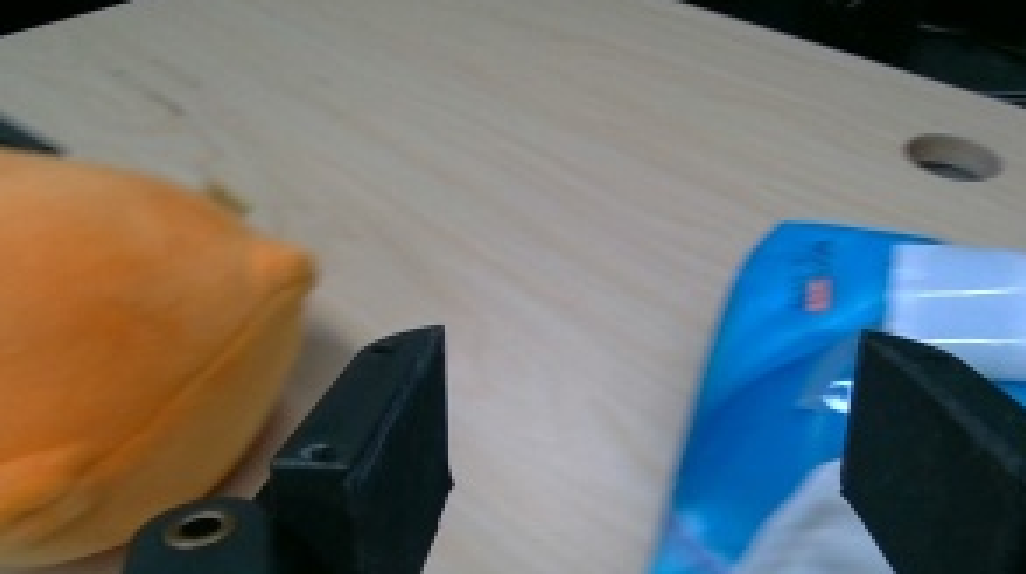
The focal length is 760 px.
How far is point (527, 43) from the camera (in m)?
0.504
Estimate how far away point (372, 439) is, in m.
0.072
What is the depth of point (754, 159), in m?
0.395
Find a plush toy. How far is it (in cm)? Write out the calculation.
Location: (64, 306)
Edges: (13, 566), (83, 163)
Size in the image = √((83 − 13)² + (566 − 163)²) = 409 px
Physical size ≈ 10.8 cm
Distance = focal length × physical size ÷ size in the image = 760 × 10.8 ÷ 409 = 20.1 cm
